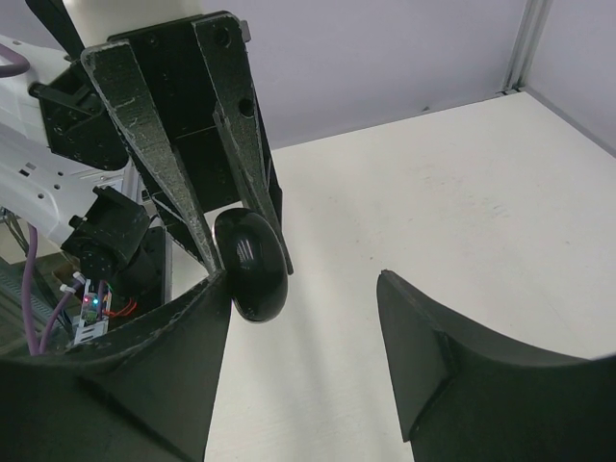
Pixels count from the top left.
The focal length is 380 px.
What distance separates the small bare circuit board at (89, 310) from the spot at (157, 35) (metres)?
0.439 metres
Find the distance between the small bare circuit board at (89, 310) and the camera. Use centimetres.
49.4 centimetres
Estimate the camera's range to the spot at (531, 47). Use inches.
28.5 inches
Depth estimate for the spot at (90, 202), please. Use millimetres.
406 millimetres
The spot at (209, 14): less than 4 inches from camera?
no
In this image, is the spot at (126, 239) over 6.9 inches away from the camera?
yes
